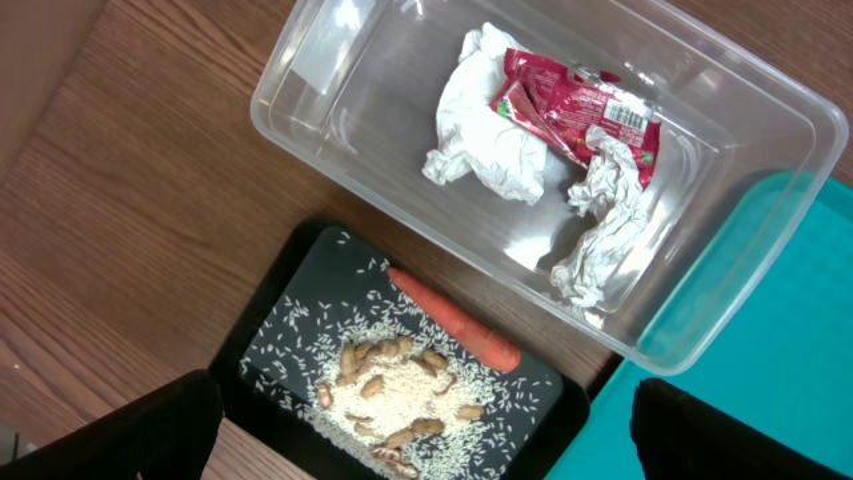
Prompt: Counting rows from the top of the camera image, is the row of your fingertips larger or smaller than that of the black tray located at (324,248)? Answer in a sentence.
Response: The row number is larger for the fingertips.

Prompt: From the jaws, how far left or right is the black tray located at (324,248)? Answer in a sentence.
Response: The lateral move that lines the hand up with the black tray is 89 millimeters to the left.

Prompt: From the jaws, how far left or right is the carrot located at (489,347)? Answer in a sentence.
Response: The lateral move that lines the hand up with the carrot is 49 millimeters to the right.

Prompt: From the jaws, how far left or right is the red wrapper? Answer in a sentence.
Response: The lateral move that lines the hand up with the red wrapper is 91 millimeters to the right.

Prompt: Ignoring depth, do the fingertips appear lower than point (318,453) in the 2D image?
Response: No.

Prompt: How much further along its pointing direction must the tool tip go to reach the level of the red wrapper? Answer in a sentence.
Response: For the fingertips to be even with the red wrapper, the arm must advance 251 millimeters.

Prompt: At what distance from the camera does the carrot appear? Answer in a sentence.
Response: Looking through the camera, the carrot is about 344 millimeters away.

